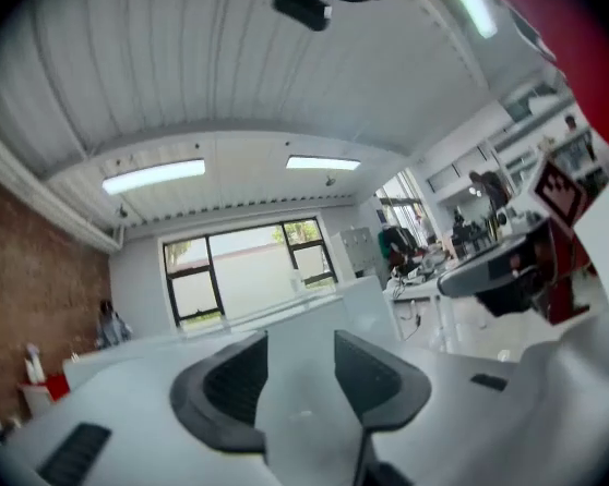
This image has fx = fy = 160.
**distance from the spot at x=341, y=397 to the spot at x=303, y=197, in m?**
3.84 metres

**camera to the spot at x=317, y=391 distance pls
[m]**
0.13 metres

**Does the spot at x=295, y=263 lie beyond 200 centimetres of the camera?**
yep

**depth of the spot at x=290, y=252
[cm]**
364 centimetres

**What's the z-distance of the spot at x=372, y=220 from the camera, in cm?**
459 centimetres

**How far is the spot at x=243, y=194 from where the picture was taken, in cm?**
290 centimetres

